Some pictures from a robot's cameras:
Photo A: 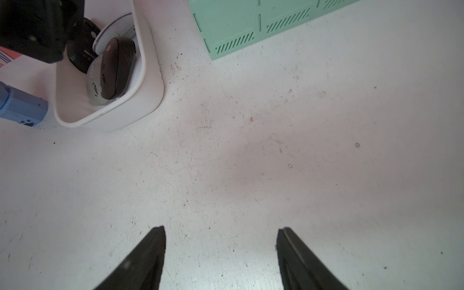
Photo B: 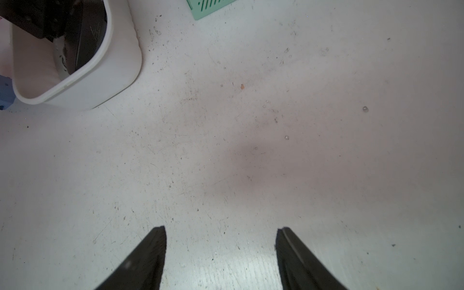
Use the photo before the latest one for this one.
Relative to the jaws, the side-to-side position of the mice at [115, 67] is 16.6 centimeters left.
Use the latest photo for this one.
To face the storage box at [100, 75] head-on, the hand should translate 15.6 centimeters left and 7.0 centimeters up.
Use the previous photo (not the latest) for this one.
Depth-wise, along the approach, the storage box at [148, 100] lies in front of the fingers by 19.0 centimeters.
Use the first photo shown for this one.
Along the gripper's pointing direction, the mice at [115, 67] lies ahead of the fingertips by 20.3 centimeters.
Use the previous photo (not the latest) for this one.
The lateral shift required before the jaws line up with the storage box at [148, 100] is 12.1 centimeters left.
